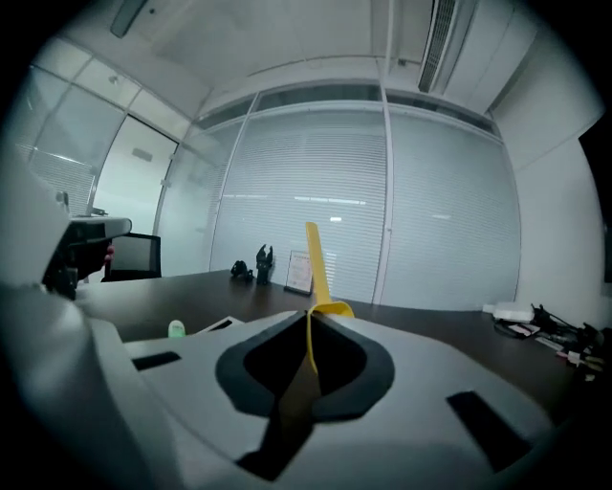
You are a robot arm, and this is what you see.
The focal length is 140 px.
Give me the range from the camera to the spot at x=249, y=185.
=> Somewhere near 105.1 centimetres.
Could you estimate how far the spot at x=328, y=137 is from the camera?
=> Its depth is about 93.2 centimetres.
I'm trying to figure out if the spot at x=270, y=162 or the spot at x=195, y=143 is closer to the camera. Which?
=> The spot at x=270, y=162.
